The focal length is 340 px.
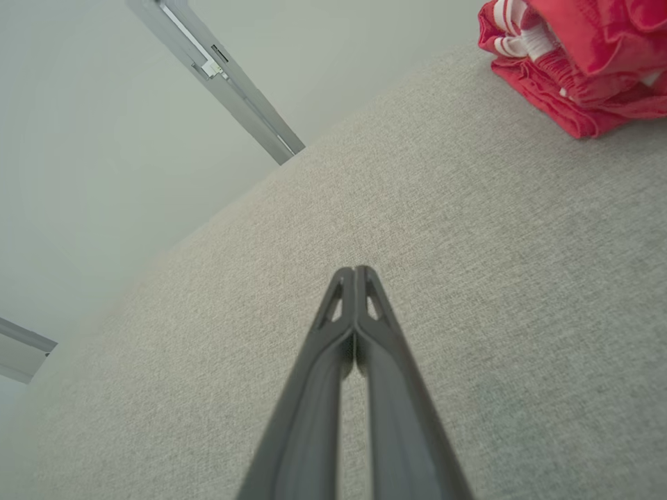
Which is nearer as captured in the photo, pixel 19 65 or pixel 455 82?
pixel 455 82

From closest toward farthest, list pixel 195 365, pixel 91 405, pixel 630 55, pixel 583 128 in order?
pixel 630 55, pixel 583 128, pixel 195 365, pixel 91 405

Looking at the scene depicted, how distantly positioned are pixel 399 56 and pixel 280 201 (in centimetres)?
48.0

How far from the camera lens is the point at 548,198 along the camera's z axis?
0.562 ft

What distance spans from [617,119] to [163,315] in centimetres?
39.6

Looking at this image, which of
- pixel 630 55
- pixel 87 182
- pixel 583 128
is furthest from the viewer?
pixel 87 182

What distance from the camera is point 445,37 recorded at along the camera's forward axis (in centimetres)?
63.8

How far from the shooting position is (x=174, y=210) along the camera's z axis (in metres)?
0.840

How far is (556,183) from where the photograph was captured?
174mm

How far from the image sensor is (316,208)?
0.972 ft

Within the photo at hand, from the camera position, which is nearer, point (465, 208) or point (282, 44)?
point (465, 208)

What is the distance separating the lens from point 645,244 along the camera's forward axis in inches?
5.31

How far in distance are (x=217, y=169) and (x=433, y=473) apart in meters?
0.807

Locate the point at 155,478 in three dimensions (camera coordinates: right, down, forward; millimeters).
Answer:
(-118, 152, 227)

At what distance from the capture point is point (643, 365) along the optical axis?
0.381ft

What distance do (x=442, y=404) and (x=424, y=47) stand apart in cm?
68.9

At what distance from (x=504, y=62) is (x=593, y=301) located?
199mm

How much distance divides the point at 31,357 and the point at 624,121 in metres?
1.540

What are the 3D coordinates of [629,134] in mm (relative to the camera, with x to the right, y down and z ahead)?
(149, -58, 165)

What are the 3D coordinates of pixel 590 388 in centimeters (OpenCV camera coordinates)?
(9.5, 5.1, 12.2)

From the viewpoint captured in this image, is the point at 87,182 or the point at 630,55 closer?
the point at 630,55

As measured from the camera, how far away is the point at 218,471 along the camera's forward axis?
19.9cm

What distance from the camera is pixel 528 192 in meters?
0.181
